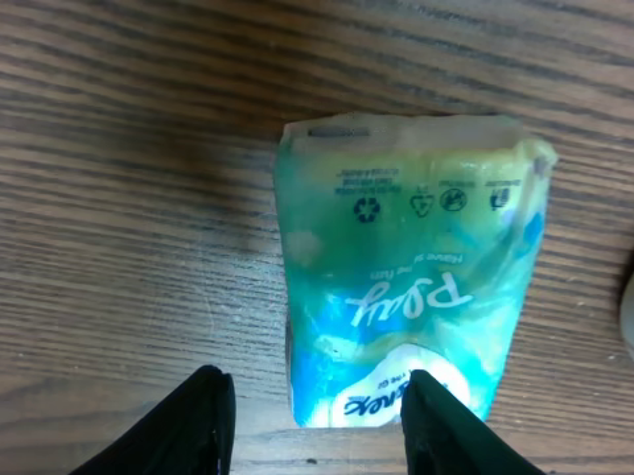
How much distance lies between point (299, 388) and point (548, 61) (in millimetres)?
92

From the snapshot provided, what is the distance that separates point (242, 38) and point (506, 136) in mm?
58

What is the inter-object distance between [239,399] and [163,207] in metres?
0.071

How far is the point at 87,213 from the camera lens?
0.108 metres

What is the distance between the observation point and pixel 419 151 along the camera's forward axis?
8.1 centimetres

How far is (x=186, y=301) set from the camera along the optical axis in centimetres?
12.2

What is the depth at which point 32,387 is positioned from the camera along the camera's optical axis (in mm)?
138

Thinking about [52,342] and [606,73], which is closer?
[606,73]

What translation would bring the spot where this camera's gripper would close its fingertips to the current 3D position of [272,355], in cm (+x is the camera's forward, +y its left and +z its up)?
(3.7, 1.2, -0.3)

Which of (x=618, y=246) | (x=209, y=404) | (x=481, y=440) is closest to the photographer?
(x=481, y=440)

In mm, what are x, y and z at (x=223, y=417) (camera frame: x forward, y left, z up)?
(92, 20, -39)

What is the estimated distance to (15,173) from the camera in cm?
10.3

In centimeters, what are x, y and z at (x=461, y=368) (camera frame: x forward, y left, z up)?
(10.0, -3.4, -3.1)

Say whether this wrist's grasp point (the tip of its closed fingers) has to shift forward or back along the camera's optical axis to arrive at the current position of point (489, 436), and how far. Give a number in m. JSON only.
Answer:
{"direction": "back", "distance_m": 0.031}

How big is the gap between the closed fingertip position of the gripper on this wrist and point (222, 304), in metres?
0.040

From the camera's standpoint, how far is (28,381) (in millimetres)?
137

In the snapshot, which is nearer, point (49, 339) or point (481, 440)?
point (481, 440)

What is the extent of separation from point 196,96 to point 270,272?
0.049m

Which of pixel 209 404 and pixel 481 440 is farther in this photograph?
pixel 209 404

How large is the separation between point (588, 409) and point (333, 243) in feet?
0.402

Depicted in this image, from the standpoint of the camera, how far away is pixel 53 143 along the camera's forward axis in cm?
9.9

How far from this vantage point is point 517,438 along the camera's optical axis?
0.153 meters

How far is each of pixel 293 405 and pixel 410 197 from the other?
6.0 cm

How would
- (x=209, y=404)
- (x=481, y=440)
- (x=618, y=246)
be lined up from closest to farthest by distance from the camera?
(x=481, y=440)
(x=209, y=404)
(x=618, y=246)

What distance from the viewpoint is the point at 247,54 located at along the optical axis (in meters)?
0.090

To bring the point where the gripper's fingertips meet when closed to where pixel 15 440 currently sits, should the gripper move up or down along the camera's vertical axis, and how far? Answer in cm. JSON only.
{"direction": "down", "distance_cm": 3.9}

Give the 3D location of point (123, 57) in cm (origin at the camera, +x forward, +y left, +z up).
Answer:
(9.0, 4.1, 3.8)
